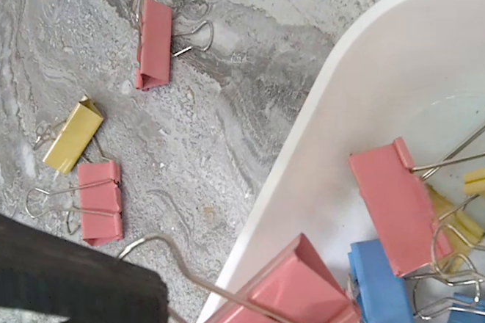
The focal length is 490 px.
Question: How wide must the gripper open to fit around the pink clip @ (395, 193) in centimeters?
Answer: Around 2.6 centimeters, I'd say.

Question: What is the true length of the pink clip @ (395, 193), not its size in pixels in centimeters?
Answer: Around 5.0 centimeters long.

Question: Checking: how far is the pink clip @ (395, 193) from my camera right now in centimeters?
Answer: The camera is 20.5 centimeters from the pink clip @ (395, 193).

